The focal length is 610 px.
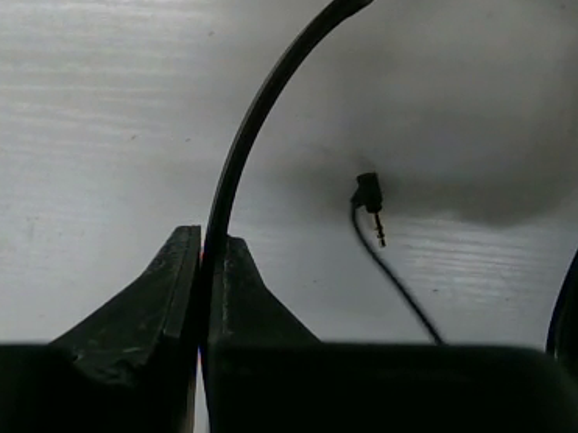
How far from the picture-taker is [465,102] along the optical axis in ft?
0.735

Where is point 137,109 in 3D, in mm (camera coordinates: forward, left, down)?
(218, 55, -39)

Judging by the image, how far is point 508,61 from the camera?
0.219 meters

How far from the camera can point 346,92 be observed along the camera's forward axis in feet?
0.722

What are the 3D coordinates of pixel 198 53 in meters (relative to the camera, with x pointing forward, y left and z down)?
(0.211, 0.032, -0.058)

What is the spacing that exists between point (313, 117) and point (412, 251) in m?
0.067

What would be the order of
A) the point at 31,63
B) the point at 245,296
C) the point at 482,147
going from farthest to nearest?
the point at 482,147 > the point at 31,63 > the point at 245,296

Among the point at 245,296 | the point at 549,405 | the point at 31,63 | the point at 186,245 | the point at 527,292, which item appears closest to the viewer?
the point at 549,405

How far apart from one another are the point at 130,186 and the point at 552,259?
0.167m

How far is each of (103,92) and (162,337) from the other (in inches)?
6.02

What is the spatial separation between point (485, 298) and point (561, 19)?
0.110 m

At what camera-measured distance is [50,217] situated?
232mm

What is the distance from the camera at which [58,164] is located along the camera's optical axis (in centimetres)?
22.4

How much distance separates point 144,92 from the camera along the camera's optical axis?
21.5 cm

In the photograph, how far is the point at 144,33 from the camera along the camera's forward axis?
20.8 centimetres

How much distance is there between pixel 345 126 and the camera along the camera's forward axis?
0.738ft

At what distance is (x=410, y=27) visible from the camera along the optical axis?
0.698ft

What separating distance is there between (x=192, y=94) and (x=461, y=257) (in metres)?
0.123

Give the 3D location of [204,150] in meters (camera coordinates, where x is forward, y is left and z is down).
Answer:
(0.225, 0.031, -0.025)

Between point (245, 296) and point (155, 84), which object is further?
point (155, 84)

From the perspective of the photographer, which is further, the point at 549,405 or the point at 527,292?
the point at 527,292

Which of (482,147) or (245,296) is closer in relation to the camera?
(245,296)

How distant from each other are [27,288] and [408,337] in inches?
6.21
